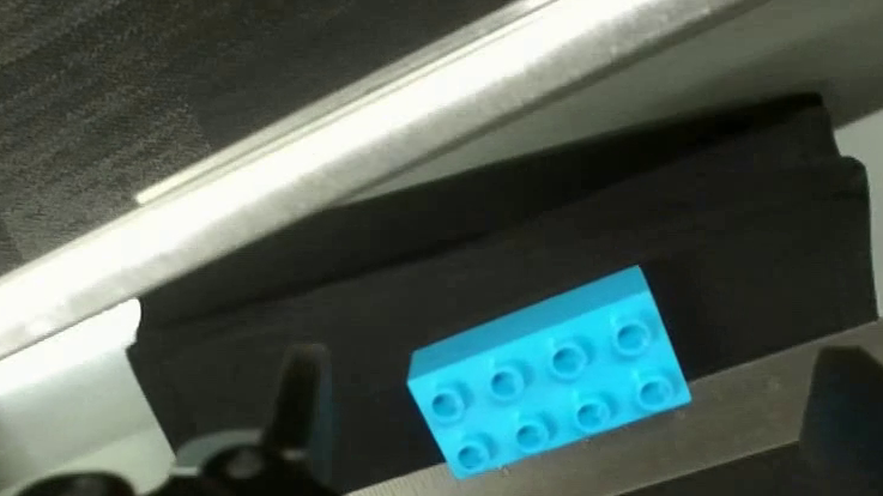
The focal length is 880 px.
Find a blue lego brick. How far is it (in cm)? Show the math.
Position in the image: (560, 373)
Opposite edges: (519, 310), (569, 443)
Span in the image = √((569 - 519)² + (443 - 310)²) = 142 px
Real span ≈ 3.9 cm
Depth = focal length · real span / span in the image = 880 · 3.9 / 142 = 24.2 cm
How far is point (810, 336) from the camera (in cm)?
25.2
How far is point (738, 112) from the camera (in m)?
0.245
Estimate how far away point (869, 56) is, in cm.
24.1
